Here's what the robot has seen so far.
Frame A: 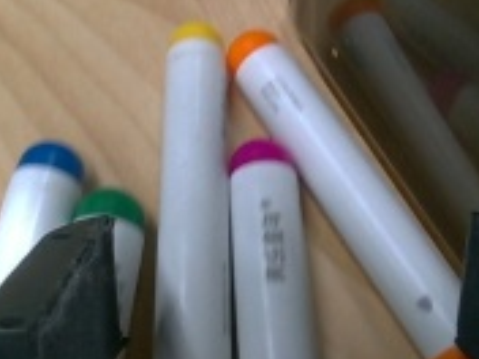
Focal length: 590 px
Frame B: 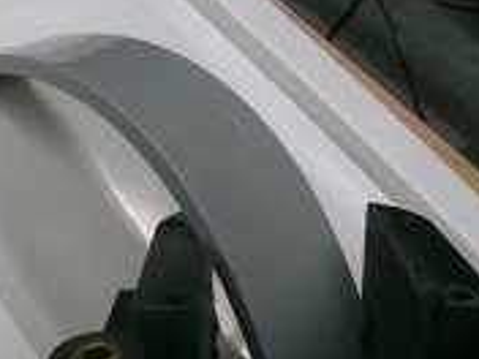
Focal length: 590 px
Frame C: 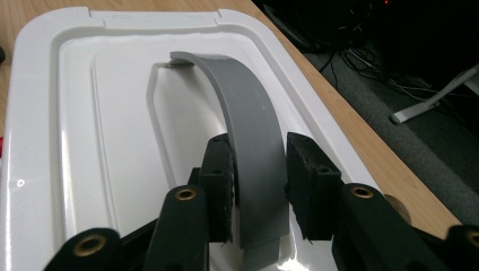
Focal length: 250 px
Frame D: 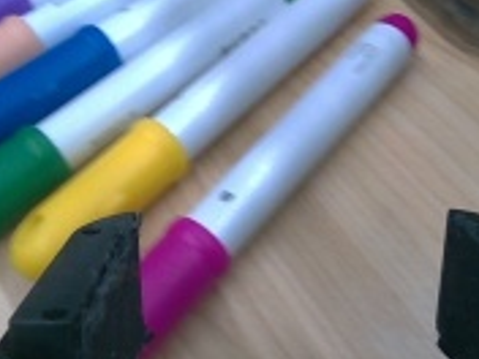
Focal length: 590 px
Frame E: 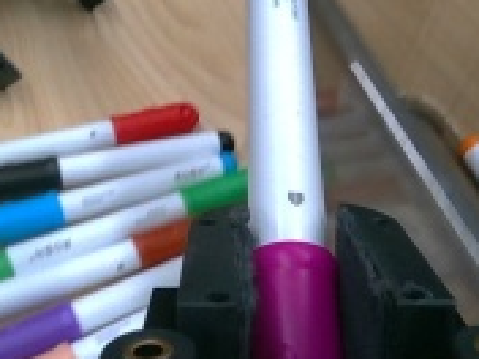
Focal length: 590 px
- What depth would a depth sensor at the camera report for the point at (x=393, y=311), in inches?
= 2.8
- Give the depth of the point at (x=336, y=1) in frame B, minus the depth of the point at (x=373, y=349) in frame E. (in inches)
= 57.9
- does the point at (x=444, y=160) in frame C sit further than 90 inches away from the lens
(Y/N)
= N.
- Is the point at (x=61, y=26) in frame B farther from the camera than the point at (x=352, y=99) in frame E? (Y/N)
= Y.
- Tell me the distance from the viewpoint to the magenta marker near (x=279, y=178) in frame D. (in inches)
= 5.7
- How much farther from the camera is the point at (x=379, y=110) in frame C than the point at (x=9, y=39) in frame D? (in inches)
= 51.1
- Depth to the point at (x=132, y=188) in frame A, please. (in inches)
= 5.4
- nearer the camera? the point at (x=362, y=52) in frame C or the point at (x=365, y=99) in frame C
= point at (x=365, y=99) in frame C
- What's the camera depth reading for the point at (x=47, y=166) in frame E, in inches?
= 10.9
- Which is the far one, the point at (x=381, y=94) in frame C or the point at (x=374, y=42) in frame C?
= point at (x=374, y=42) in frame C
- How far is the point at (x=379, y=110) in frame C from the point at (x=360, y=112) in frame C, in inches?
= 5.9
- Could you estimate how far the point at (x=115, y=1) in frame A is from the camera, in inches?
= 6.7
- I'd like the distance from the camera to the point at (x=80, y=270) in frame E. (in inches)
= 9.7
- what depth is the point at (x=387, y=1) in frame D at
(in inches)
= 7.6
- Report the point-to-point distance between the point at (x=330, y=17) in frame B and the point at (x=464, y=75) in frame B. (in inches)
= 14.2
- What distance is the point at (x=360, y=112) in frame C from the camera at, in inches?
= 55.6
